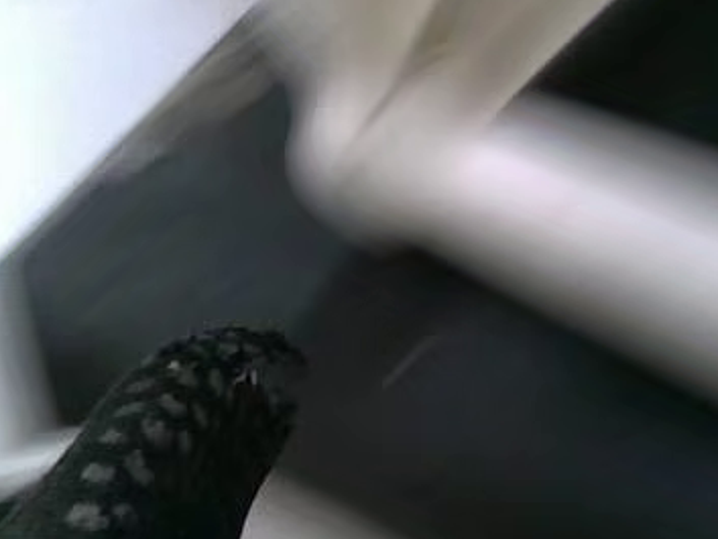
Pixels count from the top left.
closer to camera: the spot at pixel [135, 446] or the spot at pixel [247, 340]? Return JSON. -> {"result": "spot at pixel [135, 446]"}
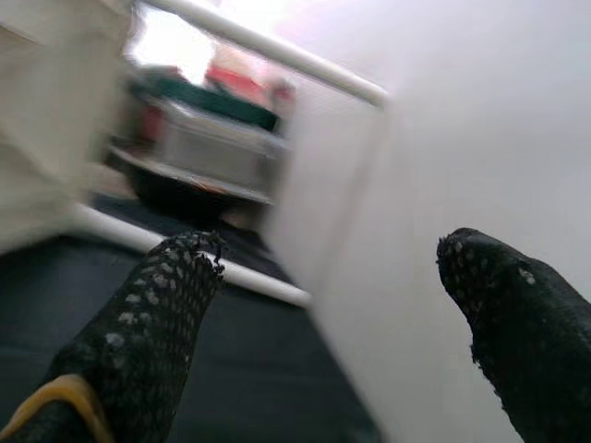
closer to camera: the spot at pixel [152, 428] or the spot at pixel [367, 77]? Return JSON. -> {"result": "spot at pixel [152, 428]"}
